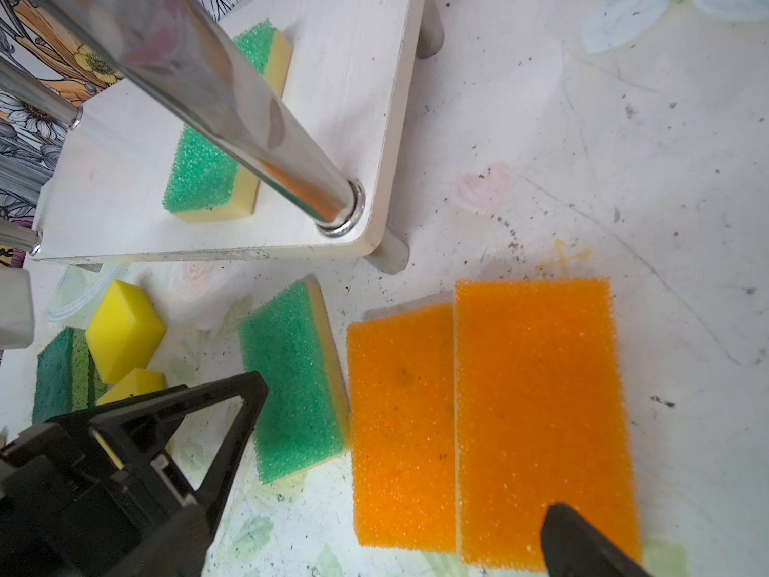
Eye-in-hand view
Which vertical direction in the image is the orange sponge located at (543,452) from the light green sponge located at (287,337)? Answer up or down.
Down
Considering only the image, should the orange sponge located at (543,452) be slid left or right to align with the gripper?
Left
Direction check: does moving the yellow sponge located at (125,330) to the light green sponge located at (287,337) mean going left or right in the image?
Right
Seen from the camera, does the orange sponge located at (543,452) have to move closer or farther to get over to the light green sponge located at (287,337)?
Farther
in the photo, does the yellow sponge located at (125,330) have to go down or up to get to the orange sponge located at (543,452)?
Down
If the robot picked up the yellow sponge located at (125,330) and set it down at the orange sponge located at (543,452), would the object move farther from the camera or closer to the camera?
Closer
